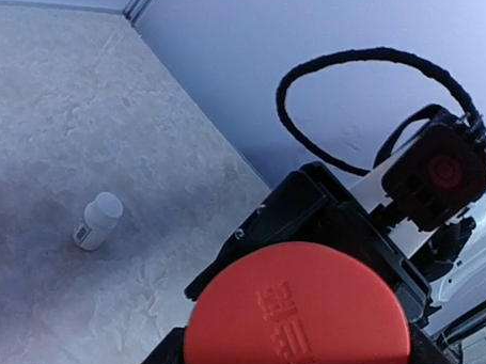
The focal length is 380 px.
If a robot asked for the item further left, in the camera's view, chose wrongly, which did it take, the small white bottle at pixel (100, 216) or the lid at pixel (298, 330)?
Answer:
the lid
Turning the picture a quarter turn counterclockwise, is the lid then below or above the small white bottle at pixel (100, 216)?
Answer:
above
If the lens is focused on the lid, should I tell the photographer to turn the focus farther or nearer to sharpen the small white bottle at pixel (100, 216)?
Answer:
farther
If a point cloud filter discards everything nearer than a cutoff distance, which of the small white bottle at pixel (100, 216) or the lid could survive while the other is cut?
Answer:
the small white bottle
